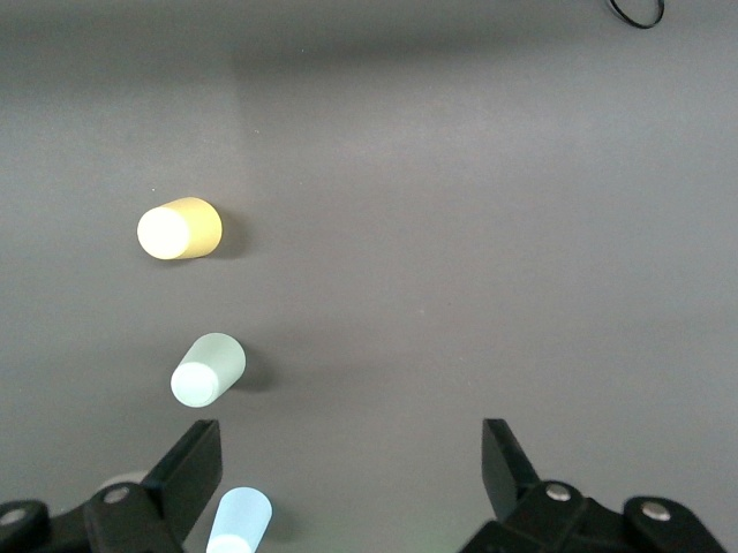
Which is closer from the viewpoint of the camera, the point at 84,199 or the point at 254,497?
the point at 84,199

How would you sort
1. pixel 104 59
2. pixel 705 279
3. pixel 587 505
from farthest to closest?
pixel 705 279
pixel 104 59
pixel 587 505

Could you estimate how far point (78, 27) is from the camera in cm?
51.5

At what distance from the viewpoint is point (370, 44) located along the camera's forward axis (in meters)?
0.528

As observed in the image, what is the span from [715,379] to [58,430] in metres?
0.916

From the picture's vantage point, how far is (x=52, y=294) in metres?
0.572

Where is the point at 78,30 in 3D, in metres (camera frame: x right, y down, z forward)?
(-0.342, -0.290, 0.516)

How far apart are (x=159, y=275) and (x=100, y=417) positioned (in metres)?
0.220

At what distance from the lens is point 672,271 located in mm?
590

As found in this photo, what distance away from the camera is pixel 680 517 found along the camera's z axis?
0.093m

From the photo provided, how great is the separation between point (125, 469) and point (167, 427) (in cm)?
9.0

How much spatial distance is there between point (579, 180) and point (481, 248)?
150 millimetres

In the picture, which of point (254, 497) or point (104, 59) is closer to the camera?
point (104, 59)

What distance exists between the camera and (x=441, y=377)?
609 mm

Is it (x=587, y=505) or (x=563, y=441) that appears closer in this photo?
(x=587, y=505)

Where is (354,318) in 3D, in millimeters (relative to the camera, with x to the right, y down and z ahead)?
(-23, 53, 590)

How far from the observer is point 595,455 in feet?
2.093

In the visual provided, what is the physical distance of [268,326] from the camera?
0.589m

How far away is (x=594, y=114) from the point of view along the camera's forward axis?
1.803ft

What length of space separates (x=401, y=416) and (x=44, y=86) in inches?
23.96

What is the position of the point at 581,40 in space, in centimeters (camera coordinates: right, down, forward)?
(25.3, -28.7, 53.4)

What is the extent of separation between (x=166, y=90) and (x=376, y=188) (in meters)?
0.277

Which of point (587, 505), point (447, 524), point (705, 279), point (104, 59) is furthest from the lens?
point (447, 524)
